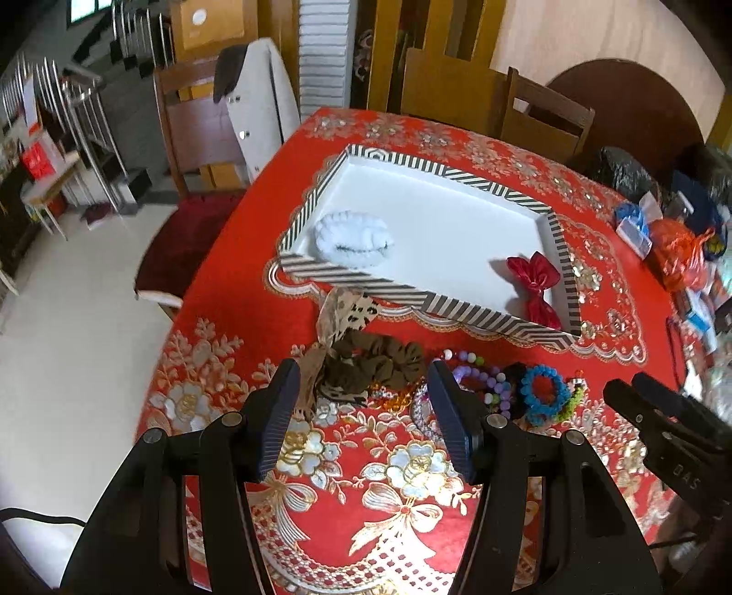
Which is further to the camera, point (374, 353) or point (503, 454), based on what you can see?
point (374, 353)

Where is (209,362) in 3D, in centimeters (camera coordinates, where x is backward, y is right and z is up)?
(-22.8, -14.1, -5.8)

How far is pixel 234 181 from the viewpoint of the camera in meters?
1.134

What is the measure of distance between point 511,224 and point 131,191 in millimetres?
2151

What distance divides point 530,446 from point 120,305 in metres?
1.585

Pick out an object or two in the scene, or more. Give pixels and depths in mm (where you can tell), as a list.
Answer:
- red bow [535,284]: 280 mm
- striped tray [412,298]: 256 mm
- brown scrunchie [375,366]: 220 mm
- blue bead bracelet [545,394]
- pale blue scrunchie [352,238]: 271 mm

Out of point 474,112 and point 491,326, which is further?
point 474,112

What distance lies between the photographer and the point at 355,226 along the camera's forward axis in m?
0.276

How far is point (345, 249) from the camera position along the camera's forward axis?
0.276 metres

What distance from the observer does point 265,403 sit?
0.085m

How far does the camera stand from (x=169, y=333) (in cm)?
23.9

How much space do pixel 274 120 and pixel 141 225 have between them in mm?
1292

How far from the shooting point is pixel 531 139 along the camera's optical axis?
0.754 m

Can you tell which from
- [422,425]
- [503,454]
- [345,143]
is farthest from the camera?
[345,143]

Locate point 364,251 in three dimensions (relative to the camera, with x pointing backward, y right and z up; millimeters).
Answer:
(-282, 2, 49)

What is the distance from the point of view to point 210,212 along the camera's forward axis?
30.34 inches

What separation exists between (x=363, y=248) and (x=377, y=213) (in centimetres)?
8.5

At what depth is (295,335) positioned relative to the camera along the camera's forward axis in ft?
0.823
